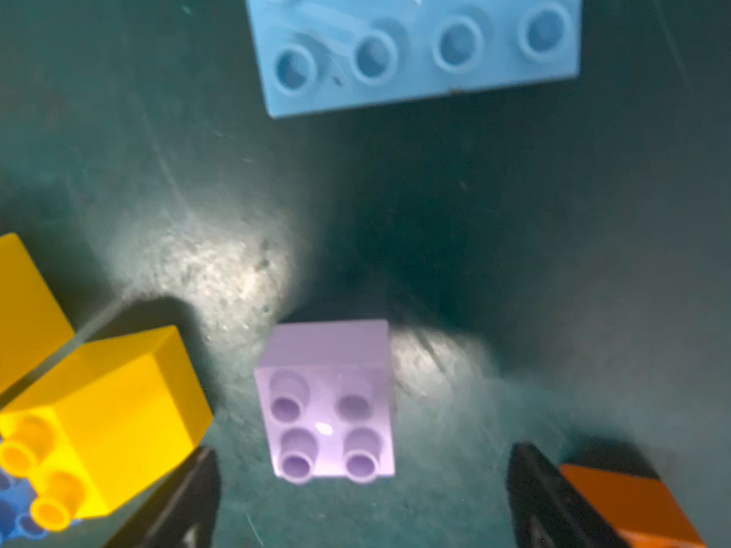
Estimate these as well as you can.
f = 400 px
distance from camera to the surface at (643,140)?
92 millimetres
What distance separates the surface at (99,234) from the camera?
105 millimetres
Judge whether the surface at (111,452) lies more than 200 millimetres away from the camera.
No
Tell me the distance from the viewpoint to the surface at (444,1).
75 millimetres
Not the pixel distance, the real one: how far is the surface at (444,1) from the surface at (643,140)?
54 millimetres
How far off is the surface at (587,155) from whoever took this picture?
93 millimetres
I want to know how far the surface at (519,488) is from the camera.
89 millimetres
